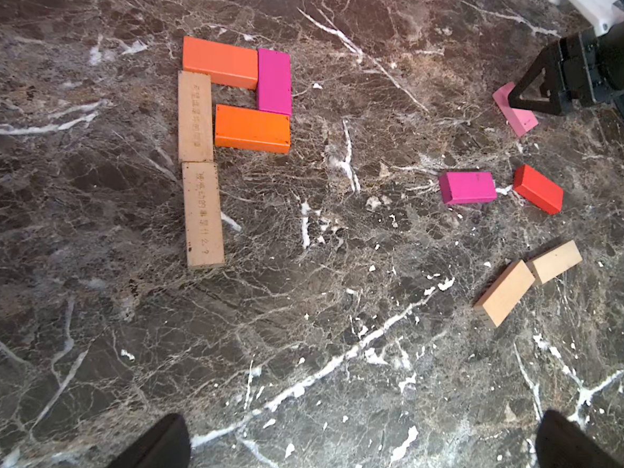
[INFO] the orange block at (225, 61) physical width (metres): 0.034
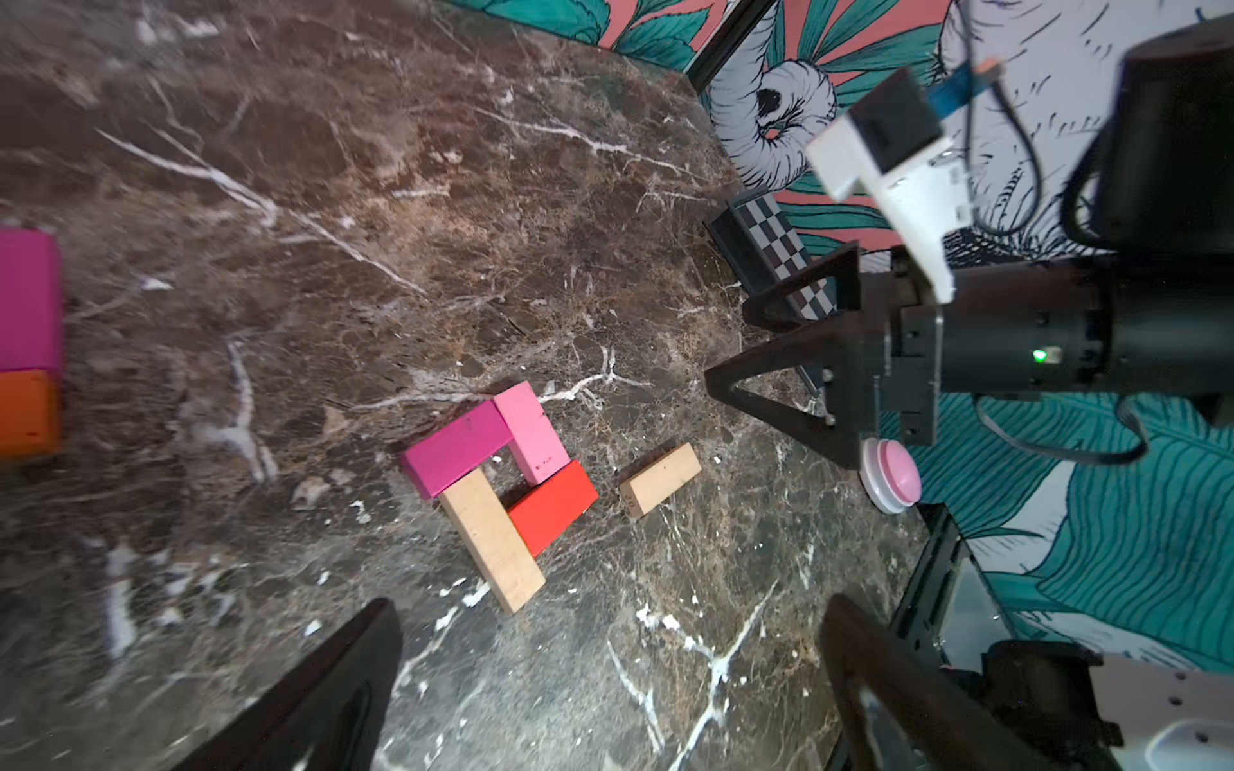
[INFO] the pink brick at (443, 459) physical width (metres): 0.028
